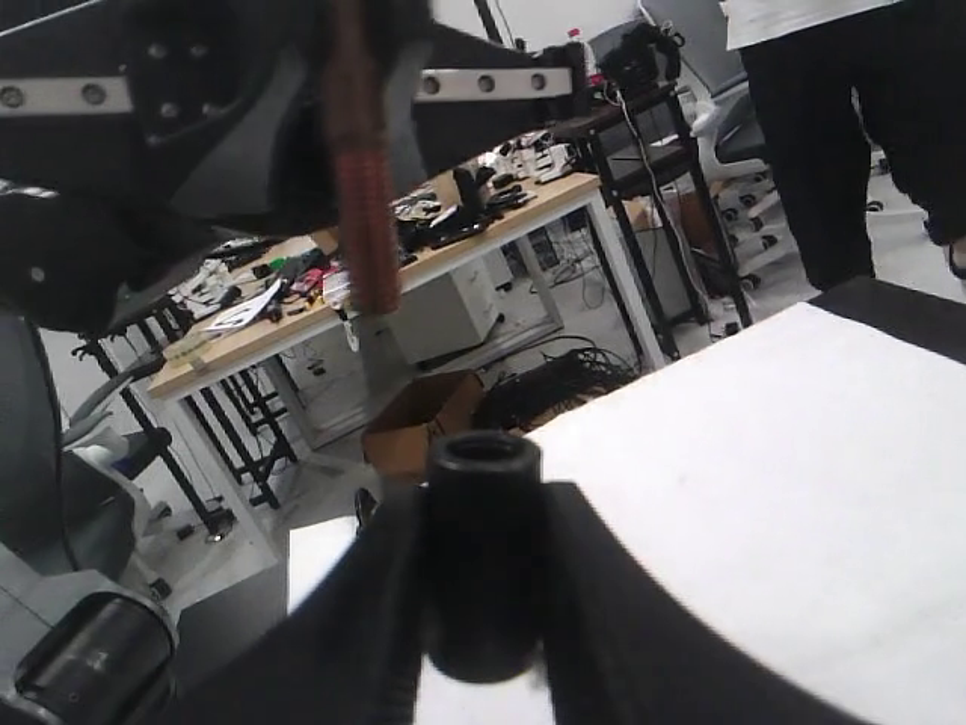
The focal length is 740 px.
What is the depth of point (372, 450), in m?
2.255
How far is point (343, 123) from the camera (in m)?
0.119
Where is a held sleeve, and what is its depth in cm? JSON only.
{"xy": [483, 573], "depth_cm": 10.4}
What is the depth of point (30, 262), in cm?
19.8
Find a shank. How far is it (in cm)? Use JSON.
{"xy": [363, 182], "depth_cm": 12.4}
